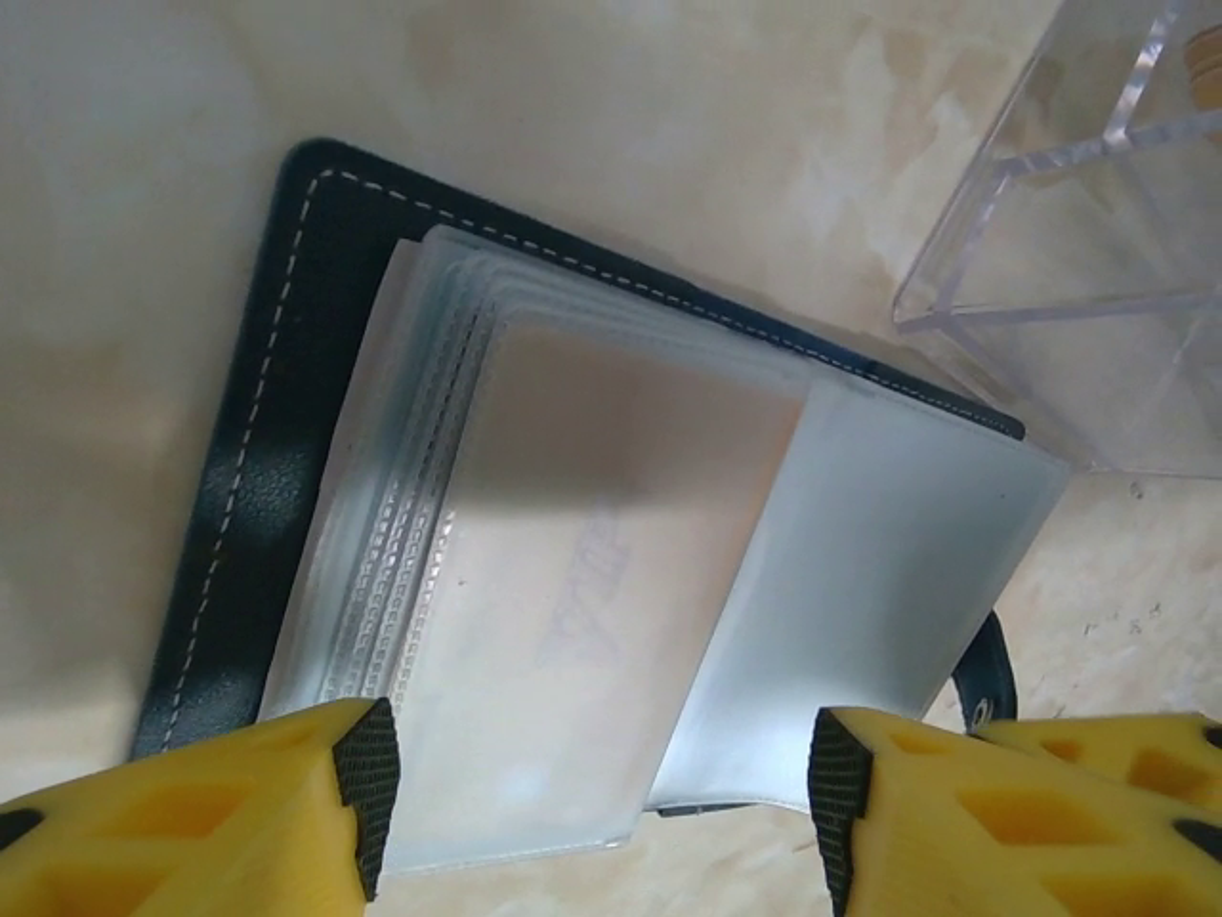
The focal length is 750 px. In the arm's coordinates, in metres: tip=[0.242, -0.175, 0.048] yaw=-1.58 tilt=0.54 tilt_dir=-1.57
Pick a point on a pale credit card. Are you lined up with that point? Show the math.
Pale credit card: at (573, 574)
Where the gripper would land: (524, 636)
Gap right in the picture: about 0.008 m
Gap up in the picture: about 0.009 m
Picture right, in the arm's axes = (cos(yaw), sin(yaw)) = (cos(-1.58), sin(-1.58)) = (-0.009, -1.000)
Picture up, in the arm's axes = (-sin(yaw), cos(yaw)) = (1.000, -0.009)
Move = gap right * picture right + gap up * picture up = 0.008 * (-0.009, -1.000) + 0.009 * (1.000, -0.009) = (0.009, -0.008) m
Goal = tip + move = (0.242, -0.175) + (0.009, -0.008) = (0.251, -0.183) m
Distance to move = sqrt(0.009^2 + (-0.008)^2) = 0.012 m
Lined up (within 0.02 m)? 0.012 < 0.02, so yes
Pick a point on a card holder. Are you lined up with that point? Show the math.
Card holder: at (249, 440)
Where the gripper would land: (524, 636)
Gap right in the picture: about -0.030 m
Gap up in the picture: about 0.035 m
Picture right, in the arm's axes = (cos(yaw), sin(yaw)) = (cos(-1.58), sin(-1.58)) = (-0.009, -1.000)
Picture up, in the arm's axes = (-sin(yaw), cos(yaw)) = (1.000, -0.009)
Move = gap right * picture right + gap up * picture up = -0.030 * (-0.009, -1.000) + 0.035 * (1.000, -0.009) = (0.035, 0.030) m
Goal = tip + move = (0.242, -0.175) + (0.035, 0.030) = (0.277, -0.145) m
Distance to move = sqrt(0.035^2 + 0.030^2) = 0.046 m
Lined up (within 0.02 m)? 0.046 >= 0.02, so no
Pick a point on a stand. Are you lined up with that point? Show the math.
Stand: at (1108, 230)
Where the gripper would land: (524, 636)
Gap right in the picture: about 0.146 m
Gap up in the picture: about 0.047 m
Picture right, in the arm's axes = (cos(yaw), sin(yaw)) = (cos(-1.58), sin(-1.58)) = (-0.009, -1.000)
Picture up, in the arm's axes = (-sin(yaw), cos(yaw)) = (1.000, -0.009)
Move = gap right * picture right + gap up * picture up = 0.146 * (-0.009, -1.000) + 0.047 * (1.000, -0.009) = (0.046, -0.146) m
Goal = tip + move = (0.242, -0.175) + (0.046, -0.146) = (0.288, -0.321) m
Distance to move = sqrt(0.046^2 + (-0.146)^2) = 0.153 m
Lined up (within 0.02 m)? 0.153 >= 0.02, so no
